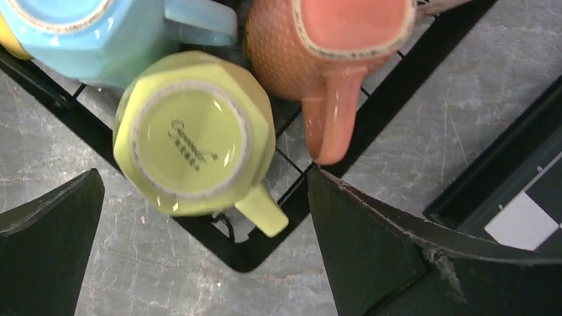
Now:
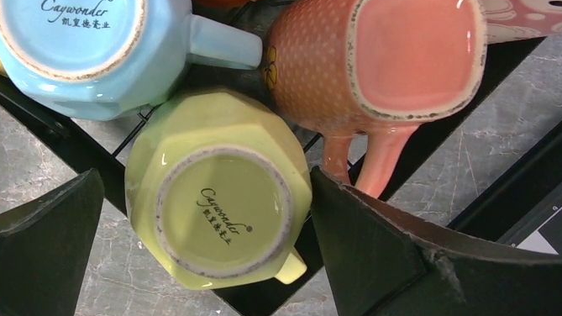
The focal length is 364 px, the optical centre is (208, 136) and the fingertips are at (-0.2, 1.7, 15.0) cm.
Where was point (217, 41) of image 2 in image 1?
[190, 8]
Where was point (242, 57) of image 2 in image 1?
[215, 25]
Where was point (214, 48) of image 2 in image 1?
[187, 14]
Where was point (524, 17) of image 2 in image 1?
out of view
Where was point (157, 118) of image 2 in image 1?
[141, 74]
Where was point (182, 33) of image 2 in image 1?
out of view
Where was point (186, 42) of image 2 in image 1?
[161, 7]
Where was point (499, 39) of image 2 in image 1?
out of view
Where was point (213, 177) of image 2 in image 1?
[182, 112]
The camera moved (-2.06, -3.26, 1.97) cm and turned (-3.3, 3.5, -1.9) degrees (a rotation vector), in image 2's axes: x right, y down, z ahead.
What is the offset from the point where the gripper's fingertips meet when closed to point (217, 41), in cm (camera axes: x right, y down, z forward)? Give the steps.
In image 1: (190, 8)
Lens distortion: small
Without the rotation = (190, 8) rotated by (3.3, -3.5, 1.9) degrees = (172, -18)
Disparity in y = -18 - 41 = -59 px
Pixels from centre = -18 - 136 = -154 px
Depth = (focal length * move down - pixels from centre * move ahead) / disparity = (364 * (-3.26) - (-154) * 1.97) / (-59) = (-1186.64 - (-303.38)) / (-59) = -883.26 / (-59) = 15.0 cm
Right of the camera = (x - centre x) * depth / focal length = (217 - 208) * 15.0 / 364 = 0.4 cm
Down from the camera = (y - centre y) * depth / focal length = (41 - 136) * 15.0 / 364 = -3.9 cm
From the fingertips = (right, down, depth) - fingertips = (0.4, -3.9, 15.0) - (-0.2, 1.7, 15.0) = (0.6, -5.6, 0.0) cm
Between the fingers? no
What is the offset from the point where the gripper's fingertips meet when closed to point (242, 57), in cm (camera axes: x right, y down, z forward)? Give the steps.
In image 1: (215, 25)
Lens distortion: small
Without the rotation = (215, 25) rotated by (3.3, -3.5, 1.9) degrees = (197, 2)
Disparity in y = 2 - 57 = -55 px
Pixels from centre = 2 - 136 = -134 px
Depth = (focal length * move down - pixels from centre * move ahead) / disparity = (364 * (-3.26) - (-134) * 1.97) / (-55) = (-1186.64 - (-263.98)) / (-55) = -922.66 / (-55) = 16.8 cm
Right of the camera = (x - centre x) * depth / focal length = (242 - 208) * 16.8 / 364 = 1.6 cm
Down from the camera = (y - centre y) * depth / focal length = (57 - 136) * 16.8 / 364 = -3.6 cm
From the fingertips = (right, down, depth) - fingertips = (1.6, -3.6, 16.8) - (-0.2, 1.7, 15.0) = (1.8, -5.3, 1.8) cm
Between the fingers? no
